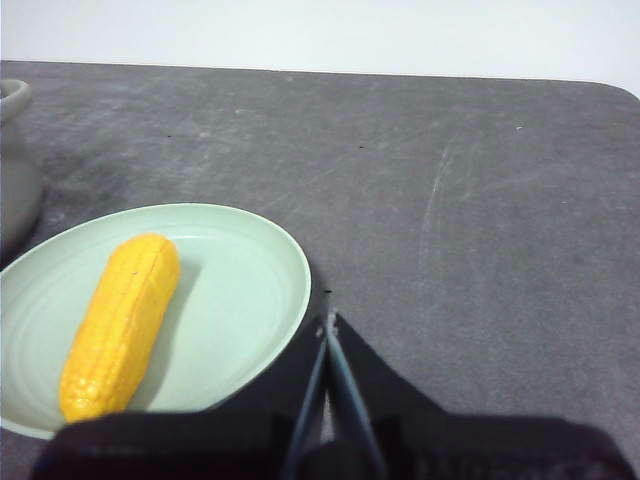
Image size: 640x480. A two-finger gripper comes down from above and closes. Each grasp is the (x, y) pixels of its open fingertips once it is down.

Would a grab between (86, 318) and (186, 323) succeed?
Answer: Yes

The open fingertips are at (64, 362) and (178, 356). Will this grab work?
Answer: Yes

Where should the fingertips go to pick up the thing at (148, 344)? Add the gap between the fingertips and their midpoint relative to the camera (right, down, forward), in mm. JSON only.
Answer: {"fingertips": [[65, 334], [195, 334]], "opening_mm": 77, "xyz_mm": [-117, 57, 269]}

